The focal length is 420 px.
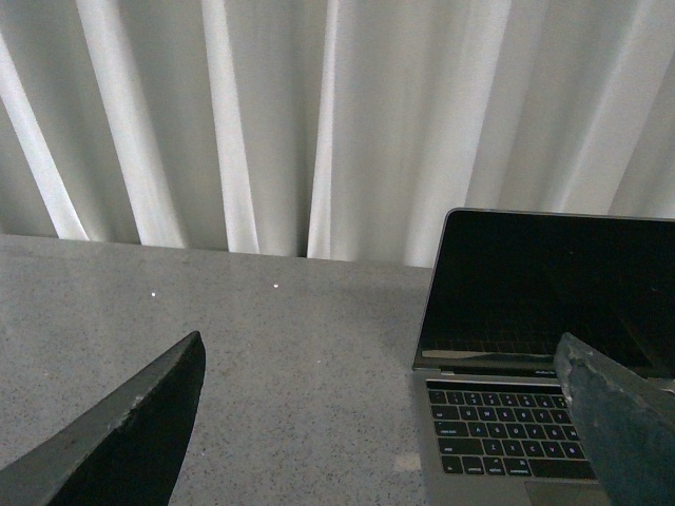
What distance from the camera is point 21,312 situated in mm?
541

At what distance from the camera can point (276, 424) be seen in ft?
1.353

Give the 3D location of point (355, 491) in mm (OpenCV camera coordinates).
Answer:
(16, 200, 360)

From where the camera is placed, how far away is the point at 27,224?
721mm

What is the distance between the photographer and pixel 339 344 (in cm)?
51.7

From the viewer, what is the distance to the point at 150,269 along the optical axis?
0.638 meters

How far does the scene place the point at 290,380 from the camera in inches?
18.28

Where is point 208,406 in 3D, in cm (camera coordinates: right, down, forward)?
(-13.0, 14.9, 42.5)

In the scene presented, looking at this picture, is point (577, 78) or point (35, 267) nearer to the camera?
point (577, 78)

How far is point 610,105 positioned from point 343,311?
0.412m

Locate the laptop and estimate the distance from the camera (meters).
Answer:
(506,423), 0.416 meters

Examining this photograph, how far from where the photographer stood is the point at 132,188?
0.625 meters

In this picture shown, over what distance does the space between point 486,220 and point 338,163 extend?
26.6 centimetres

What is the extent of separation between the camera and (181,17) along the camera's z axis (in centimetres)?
50.8

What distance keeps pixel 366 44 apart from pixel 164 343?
431 millimetres

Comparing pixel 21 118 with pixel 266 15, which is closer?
pixel 266 15

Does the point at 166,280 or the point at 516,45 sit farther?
the point at 166,280

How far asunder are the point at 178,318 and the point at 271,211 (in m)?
0.202
